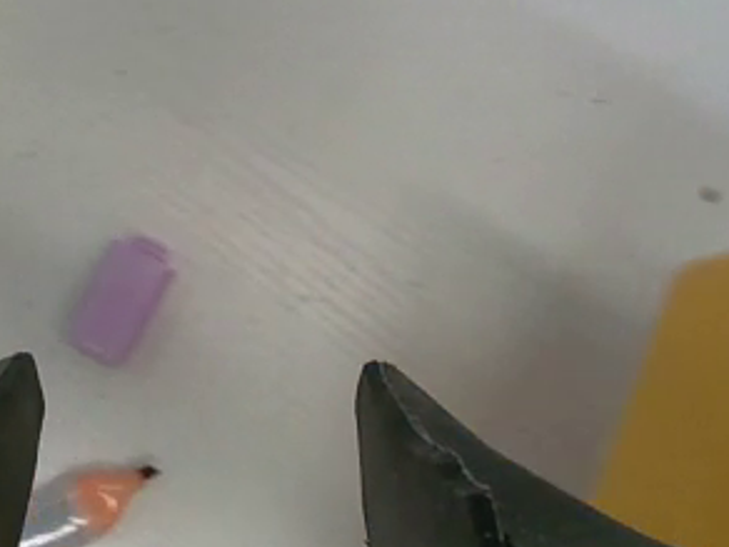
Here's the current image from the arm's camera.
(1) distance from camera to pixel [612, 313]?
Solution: It's about 38.0 centimeters away.
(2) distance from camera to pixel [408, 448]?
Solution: It's about 11.0 centimeters away.
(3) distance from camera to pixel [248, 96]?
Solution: It's about 34.6 centimeters away.
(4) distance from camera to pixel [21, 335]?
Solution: It's about 33.0 centimeters away.
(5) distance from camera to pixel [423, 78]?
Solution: It's about 36.0 centimeters away.
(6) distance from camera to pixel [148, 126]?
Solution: It's about 33.8 centimeters away.
